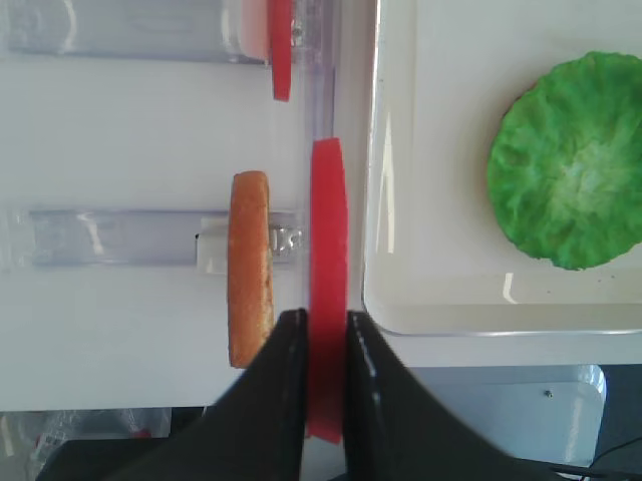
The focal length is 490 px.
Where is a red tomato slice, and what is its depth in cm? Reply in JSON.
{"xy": [328, 252], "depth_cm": 10.1}
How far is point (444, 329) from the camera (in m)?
0.307
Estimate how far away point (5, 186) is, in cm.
26.7
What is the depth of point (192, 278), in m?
0.291
